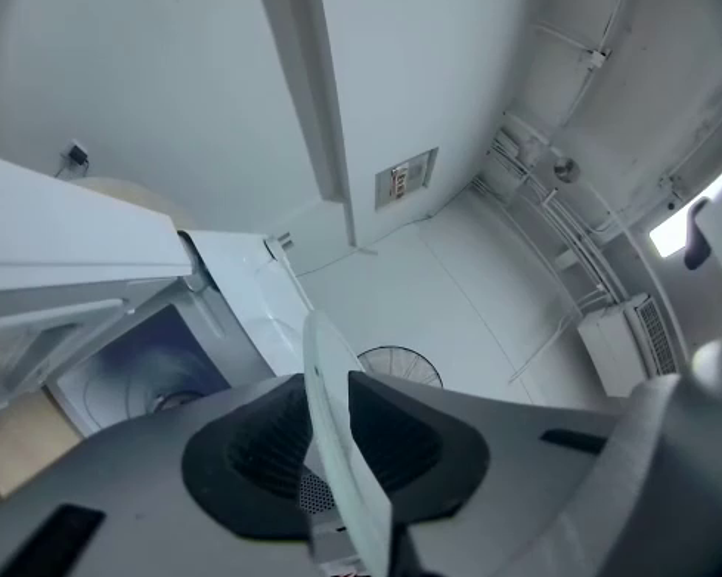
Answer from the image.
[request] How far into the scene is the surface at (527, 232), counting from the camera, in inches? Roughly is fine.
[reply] That's 79 inches.
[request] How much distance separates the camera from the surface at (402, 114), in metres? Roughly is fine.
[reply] Roughly 0.98 metres from the viewpoint.
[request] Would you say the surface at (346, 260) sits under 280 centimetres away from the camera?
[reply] Yes
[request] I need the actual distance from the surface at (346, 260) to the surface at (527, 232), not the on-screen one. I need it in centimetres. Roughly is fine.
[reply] Around 190 centimetres, point to point.
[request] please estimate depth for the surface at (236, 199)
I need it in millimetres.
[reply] Estimated at 1061 millimetres.
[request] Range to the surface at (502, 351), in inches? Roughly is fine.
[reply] The depth is 72 inches.
